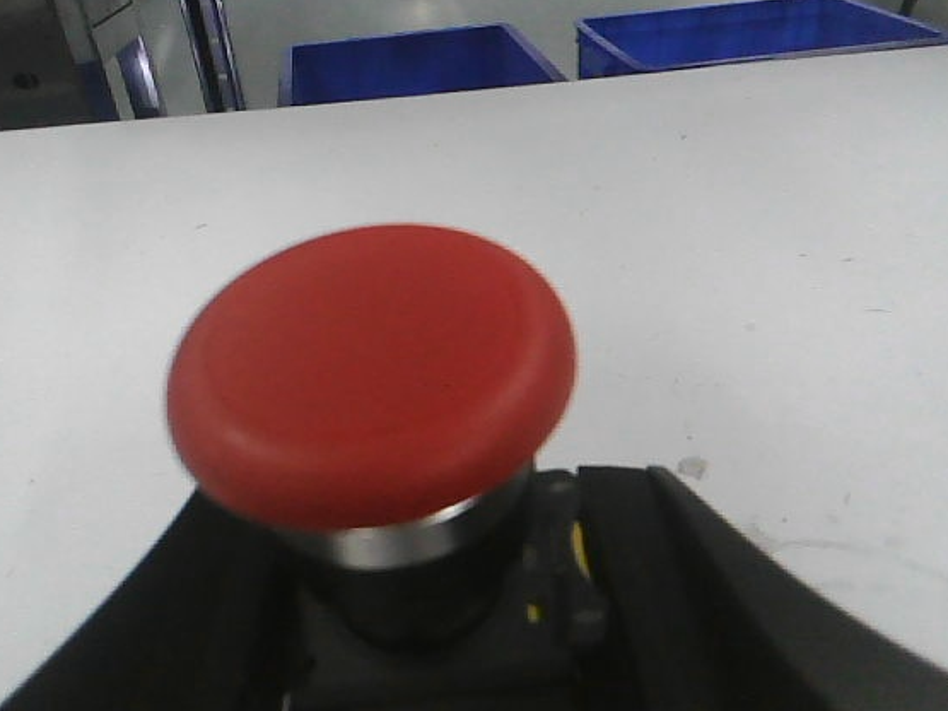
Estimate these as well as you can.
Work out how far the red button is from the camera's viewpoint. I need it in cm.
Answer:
7.5
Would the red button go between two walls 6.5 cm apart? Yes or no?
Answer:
Yes
